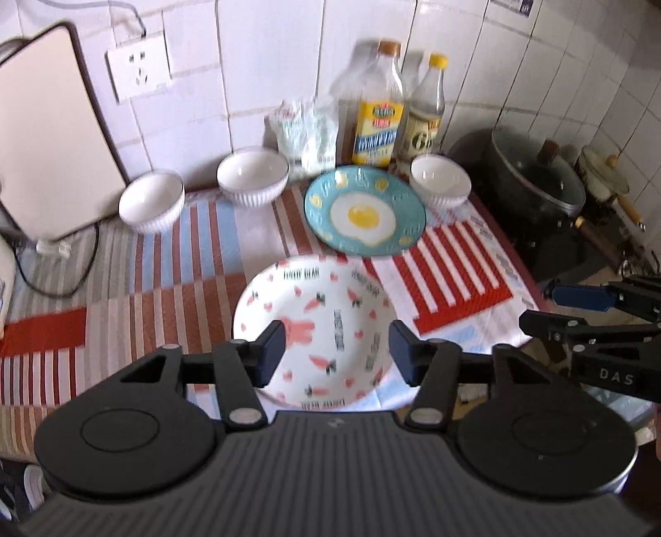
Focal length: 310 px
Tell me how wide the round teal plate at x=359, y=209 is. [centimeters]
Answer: approx. 19.3 cm
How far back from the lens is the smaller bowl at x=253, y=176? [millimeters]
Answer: approx. 489 mm
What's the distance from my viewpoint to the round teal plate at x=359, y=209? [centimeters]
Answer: approx. 50.2 cm
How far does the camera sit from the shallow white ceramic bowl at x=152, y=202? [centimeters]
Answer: approx. 45.0 cm
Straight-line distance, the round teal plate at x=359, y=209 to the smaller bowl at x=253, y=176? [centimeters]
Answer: approx. 18.4 cm
